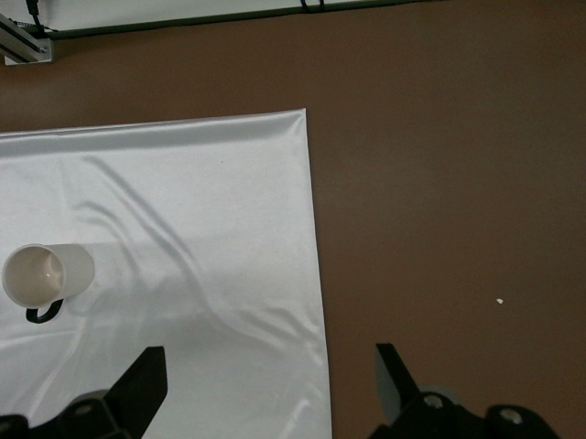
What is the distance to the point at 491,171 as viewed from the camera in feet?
1.96

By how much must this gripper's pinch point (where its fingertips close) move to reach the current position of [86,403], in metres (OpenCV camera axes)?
(-0.051, -0.005, -0.060)

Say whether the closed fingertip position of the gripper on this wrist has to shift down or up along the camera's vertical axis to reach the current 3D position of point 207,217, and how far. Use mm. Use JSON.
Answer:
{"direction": "up", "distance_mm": 66}

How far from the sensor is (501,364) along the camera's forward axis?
59.5cm

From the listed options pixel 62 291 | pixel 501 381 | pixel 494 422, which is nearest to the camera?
pixel 494 422

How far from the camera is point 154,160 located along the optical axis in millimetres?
603

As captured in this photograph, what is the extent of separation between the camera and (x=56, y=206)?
1.976ft

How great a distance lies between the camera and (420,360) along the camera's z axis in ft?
1.96

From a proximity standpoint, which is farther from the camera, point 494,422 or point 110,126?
point 110,126

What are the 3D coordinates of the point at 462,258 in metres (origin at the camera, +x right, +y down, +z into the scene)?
(0.284, 0.063, 0.597)

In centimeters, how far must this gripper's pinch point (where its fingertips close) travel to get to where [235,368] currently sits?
48.3

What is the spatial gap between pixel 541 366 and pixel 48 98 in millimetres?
960

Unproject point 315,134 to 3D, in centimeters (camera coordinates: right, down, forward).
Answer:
(3.4, -14.6, 60.2)

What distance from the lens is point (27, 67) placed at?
0.61 meters

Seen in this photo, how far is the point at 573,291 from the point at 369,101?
473 mm

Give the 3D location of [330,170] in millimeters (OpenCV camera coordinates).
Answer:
(59, -85, 601)

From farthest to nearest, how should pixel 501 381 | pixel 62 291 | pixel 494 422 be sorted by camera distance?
pixel 501 381, pixel 62 291, pixel 494 422

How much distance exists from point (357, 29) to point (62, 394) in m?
0.80

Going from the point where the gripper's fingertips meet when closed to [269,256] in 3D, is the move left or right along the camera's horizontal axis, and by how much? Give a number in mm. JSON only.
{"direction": "left", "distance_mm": 32}

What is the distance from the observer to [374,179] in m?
0.60

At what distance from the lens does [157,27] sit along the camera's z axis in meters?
0.61

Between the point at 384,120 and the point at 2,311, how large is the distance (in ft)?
2.39

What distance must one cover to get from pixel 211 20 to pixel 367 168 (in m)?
0.37

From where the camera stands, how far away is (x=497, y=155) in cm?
59.8

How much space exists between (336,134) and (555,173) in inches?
14.89

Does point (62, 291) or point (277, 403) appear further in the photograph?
point (277, 403)
